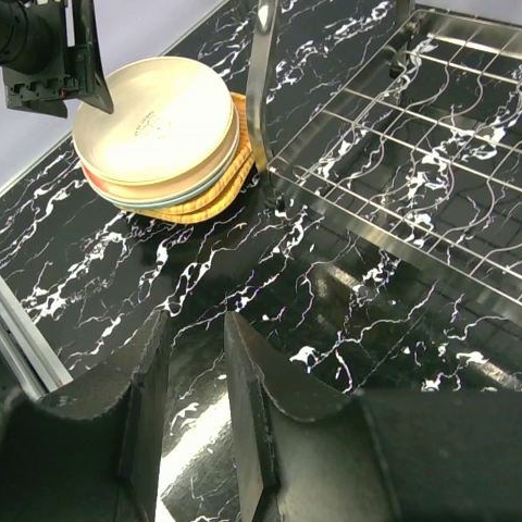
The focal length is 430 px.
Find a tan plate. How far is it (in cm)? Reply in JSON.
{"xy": [169, 122], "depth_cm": 55.1}
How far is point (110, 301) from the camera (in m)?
0.519
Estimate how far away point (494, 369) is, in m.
0.361
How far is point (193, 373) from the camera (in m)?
0.442
